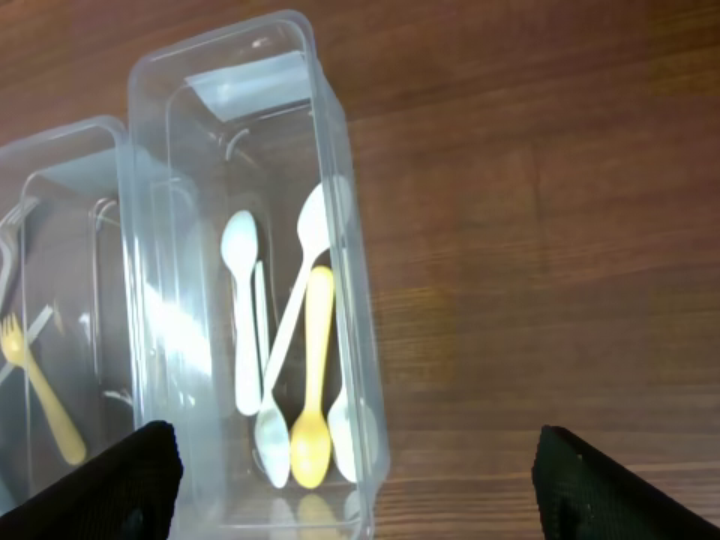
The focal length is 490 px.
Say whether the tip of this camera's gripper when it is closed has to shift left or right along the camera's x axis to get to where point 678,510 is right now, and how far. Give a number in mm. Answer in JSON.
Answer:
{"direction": "right", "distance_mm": 43}

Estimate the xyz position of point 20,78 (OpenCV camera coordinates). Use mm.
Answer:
(-342, -193, 481)

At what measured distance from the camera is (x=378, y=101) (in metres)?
0.379

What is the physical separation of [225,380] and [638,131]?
34.6 cm

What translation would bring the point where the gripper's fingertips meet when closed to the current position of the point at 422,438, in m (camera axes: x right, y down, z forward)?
(0.044, 0.083, 0.244)

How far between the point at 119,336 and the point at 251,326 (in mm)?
129

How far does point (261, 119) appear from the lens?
399mm

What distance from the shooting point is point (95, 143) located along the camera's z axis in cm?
34.4

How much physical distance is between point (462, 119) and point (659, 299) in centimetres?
18.1

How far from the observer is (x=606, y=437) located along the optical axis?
0.310 metres

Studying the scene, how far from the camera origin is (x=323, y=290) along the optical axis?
358 mm

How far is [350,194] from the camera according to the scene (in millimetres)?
359

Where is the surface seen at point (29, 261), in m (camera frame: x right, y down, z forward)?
(-0.255, -0.006, 0.370)

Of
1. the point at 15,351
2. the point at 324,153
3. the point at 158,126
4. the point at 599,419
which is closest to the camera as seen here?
the point at 324,153

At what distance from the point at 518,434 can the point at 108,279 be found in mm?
355

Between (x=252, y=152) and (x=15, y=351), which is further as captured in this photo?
(x=15, y=351)

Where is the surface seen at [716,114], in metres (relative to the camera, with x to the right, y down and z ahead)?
(0.233, -0.101, 0.316)

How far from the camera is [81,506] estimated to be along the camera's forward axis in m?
0.063

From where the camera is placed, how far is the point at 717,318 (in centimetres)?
30.2

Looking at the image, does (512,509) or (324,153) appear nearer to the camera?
(324,153)

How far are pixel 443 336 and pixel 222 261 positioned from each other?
0.604 feet

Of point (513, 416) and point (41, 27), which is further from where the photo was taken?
point (41, 27)

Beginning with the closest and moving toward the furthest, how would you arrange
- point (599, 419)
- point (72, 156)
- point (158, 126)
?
point (599, 419) < point (158, 126) < point (72, 156)

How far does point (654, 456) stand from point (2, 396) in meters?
0.526

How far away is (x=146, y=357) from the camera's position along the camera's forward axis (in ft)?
0.964

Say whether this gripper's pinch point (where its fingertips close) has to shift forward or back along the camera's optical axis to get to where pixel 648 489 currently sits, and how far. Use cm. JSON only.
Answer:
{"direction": "back", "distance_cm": 2.6}

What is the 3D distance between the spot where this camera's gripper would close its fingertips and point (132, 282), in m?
0.251
